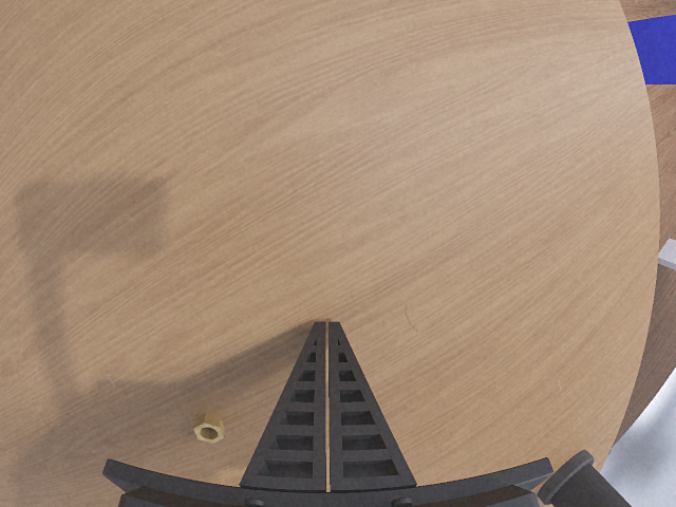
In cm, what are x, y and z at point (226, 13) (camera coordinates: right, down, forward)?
(-3.9, -8.3, 8.5)

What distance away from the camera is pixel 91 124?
84 mm

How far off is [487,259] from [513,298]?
0.033 metres

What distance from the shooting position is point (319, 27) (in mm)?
94

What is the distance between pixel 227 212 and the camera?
0.106 m

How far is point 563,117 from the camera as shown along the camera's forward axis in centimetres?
12.7

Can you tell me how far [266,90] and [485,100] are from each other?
0.291 feet

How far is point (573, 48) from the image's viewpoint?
0.117 meters

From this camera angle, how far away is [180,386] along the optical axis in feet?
0.395

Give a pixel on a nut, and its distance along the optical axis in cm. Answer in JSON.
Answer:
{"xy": [209, 432], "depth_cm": 12.8}

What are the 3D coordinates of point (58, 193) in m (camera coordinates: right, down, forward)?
(-0.105, -0.022, 0.087)

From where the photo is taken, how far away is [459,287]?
0.138m

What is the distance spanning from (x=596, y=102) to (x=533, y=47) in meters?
0.060

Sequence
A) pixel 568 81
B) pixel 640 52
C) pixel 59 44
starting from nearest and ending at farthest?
pixel 59 44
pixel 568 81
pixel 640 52

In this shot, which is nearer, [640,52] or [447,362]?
[447,362]

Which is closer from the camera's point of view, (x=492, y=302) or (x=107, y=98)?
(x=107, y=98)

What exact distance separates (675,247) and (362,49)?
2.728 metres

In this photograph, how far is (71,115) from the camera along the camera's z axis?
0.081m
